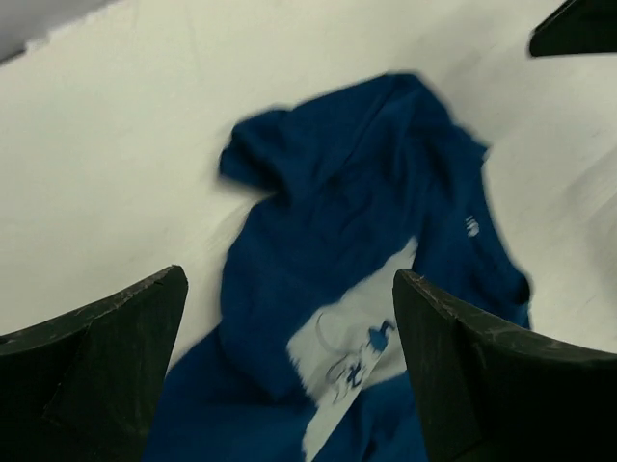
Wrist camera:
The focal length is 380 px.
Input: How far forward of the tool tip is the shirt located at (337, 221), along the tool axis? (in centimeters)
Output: 16
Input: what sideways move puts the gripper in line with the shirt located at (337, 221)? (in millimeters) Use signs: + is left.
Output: -39
